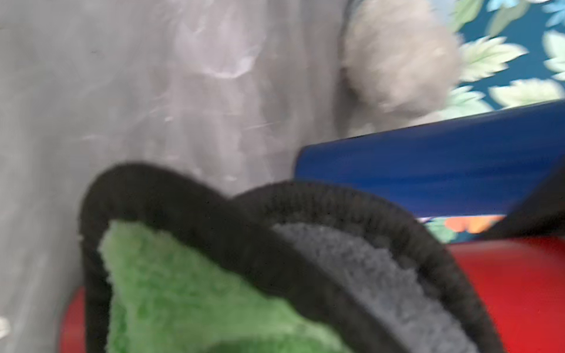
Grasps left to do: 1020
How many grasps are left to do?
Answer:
There are 1020 grasps left to do.
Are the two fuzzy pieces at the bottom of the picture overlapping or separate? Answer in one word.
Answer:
Overlapping
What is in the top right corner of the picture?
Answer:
It is a surface with a floral pattern of leaves and flowers on a blue-green background.
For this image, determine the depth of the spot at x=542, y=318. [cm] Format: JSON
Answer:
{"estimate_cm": 8.9}
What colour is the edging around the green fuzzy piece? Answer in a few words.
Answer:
It is black.
